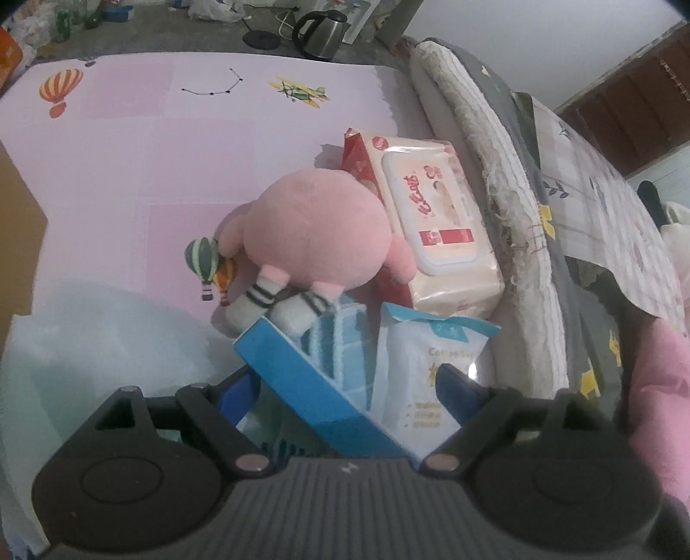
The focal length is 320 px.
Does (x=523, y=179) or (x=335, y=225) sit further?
(x=523, y=179)

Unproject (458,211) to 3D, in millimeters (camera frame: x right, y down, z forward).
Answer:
(91, -70, 251)

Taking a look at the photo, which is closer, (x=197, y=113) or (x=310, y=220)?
(x=310, y=220)

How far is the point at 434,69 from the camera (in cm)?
31.3

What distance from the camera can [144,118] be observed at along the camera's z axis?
0.22m

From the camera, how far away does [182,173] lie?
0.22m

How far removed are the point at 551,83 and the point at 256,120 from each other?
252.6cm

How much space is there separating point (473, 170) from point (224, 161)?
23.3cm

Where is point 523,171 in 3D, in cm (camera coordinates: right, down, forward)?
(17.8, -12.6, 27.7)

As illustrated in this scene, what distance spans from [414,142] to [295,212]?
147mm

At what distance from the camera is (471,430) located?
7.0 centimetres

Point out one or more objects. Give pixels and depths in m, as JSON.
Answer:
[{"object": "pink mat", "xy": [129, 172], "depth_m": 0.203}, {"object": "pink plush toy", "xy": [314, 228], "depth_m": 0.186}, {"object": "kettle", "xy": [321, 32], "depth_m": 0.924}, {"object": "red-and-cream wet wipes pack", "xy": [436, 224], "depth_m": 0.238}, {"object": "mattress", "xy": [487, 181], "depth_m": 0.270}]

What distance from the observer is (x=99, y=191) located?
188 millimetres

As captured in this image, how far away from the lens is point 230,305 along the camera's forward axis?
0.19 meters

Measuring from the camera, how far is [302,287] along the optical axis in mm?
201

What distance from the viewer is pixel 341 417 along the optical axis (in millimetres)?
123

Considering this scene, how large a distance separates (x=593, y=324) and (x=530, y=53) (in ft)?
6.86

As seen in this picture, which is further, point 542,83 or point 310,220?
point 542,83
